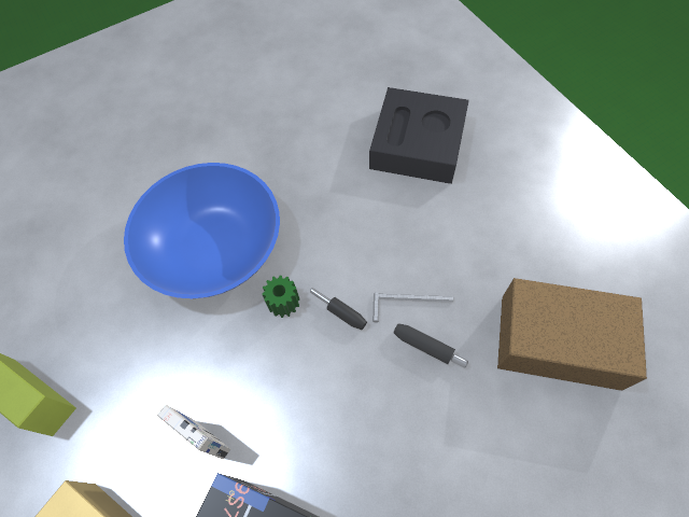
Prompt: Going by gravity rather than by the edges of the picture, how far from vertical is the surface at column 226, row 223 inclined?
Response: 90°.

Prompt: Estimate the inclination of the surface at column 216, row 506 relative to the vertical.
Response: 90°.

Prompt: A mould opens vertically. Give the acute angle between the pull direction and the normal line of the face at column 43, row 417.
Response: 90°.

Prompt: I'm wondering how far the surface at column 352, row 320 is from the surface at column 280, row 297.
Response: 5.1 cm.

